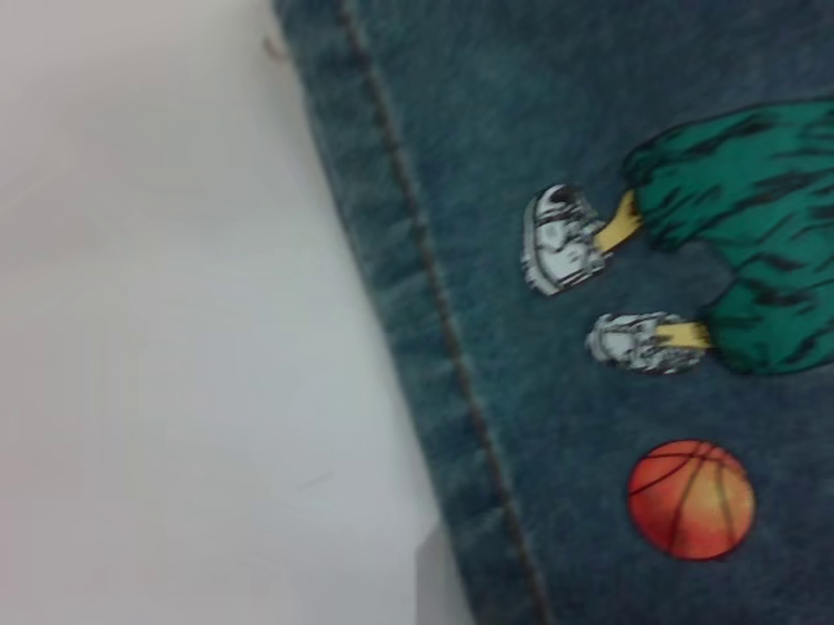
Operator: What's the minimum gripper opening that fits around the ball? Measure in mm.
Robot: approx. 27 mm
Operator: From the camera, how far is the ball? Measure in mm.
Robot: approx. 184 mm
